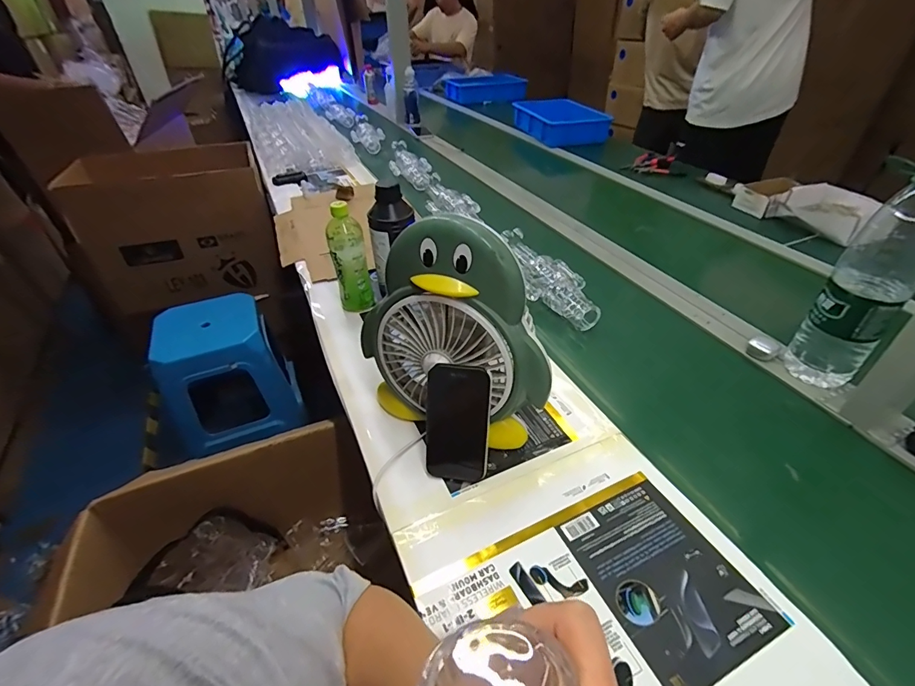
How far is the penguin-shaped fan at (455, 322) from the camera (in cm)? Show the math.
Edges: (424, 217), (422, 417)
Actual size ≈ 25.4 cm
Size in the image = √((424 - 422)² + (417 - 217)²) = 200 px
Focal length ≈ 430 px
Depth = focal length · actual size / size in the image = 430 · 25.4 / 200 = 54.6 cm
